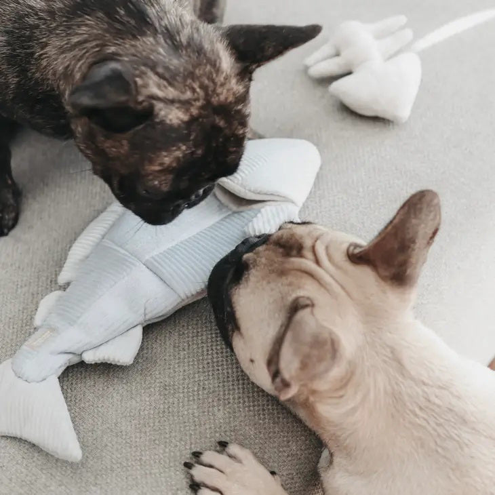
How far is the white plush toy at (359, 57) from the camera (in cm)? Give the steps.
Edge pixels: (305, 65), (421, 65)
Physical span ~ 11.4 cm
Apparent span = 421 - 305 = 116 px
Focal length ~ 870 px
Depth = focal length * physical span / apparent span = 870 * 11.4 / 116 = 85.5 cm
